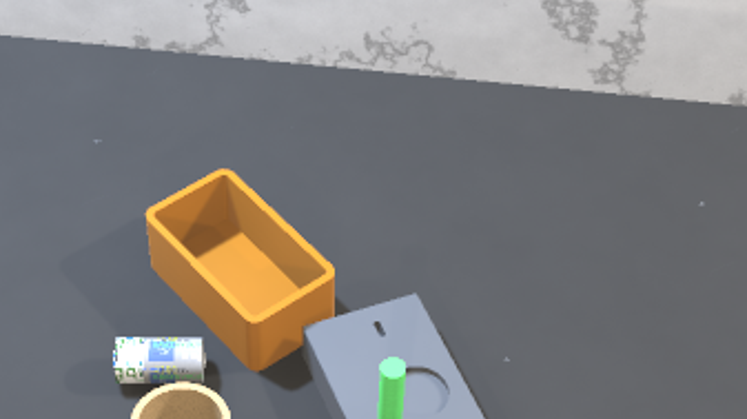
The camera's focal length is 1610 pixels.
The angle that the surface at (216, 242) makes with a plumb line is 90°.
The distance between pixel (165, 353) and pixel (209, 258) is 9.4 centimetres.
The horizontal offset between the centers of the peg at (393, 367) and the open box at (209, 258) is 15.2 centimetres.
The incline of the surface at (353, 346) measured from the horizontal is 0°.
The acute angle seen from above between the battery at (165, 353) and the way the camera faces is 86°.
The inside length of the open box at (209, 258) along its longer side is 10.1 centimetres.
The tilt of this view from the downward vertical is 43°.
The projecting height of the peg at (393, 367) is 6.4 centimetres.
